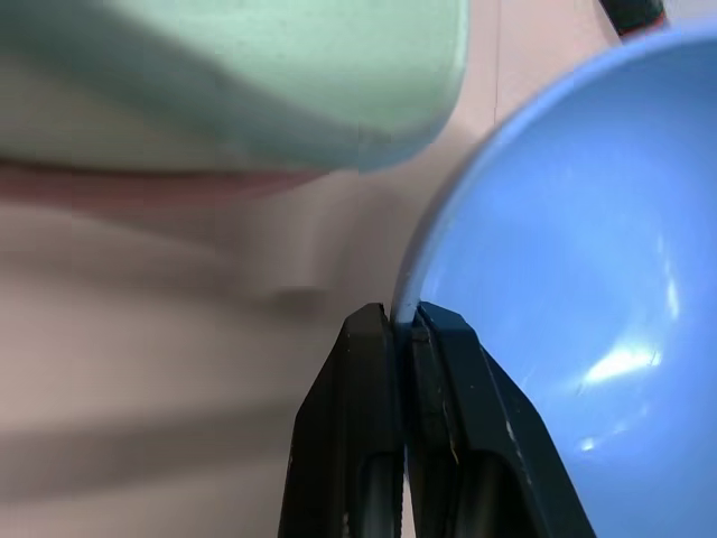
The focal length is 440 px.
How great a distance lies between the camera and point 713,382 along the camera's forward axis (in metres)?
0.133

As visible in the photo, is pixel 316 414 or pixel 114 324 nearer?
pixel 316 414

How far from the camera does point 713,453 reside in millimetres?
131

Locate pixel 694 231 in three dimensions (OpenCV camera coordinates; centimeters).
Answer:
(10.1, -1.1, 12.9)

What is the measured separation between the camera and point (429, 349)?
2.93 inches

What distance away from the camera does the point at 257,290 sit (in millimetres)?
125

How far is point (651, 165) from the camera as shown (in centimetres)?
12.1

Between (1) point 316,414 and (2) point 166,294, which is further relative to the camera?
(2) point 166,294

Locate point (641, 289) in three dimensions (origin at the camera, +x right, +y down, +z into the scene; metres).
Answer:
(0.085, 0.006, 0.129)

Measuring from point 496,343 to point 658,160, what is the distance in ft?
0.222

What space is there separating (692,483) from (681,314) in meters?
0.051

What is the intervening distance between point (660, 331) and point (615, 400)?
0.083 feet

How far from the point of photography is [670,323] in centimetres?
13.2

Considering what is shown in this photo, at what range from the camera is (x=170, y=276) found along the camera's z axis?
0.109 m

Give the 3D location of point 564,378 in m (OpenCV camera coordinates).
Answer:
(0.063, 0.033, 0.130)

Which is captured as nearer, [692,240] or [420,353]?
[420,353]

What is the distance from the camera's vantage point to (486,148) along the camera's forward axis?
0.081 m

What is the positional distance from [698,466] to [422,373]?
11.9 cm

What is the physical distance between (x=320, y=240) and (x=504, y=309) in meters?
0.059

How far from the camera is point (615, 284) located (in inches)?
5.02
